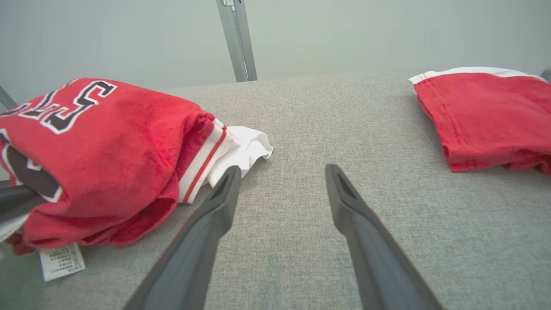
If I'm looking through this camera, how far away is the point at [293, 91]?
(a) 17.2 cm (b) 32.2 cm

b

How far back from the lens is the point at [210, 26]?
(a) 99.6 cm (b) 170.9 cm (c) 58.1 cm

c

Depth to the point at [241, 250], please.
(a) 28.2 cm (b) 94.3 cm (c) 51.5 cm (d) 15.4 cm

d

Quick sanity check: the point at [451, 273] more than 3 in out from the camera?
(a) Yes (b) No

a

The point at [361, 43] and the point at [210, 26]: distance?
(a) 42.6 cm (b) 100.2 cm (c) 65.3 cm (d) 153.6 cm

a

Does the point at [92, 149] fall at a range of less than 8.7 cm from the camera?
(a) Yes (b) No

b

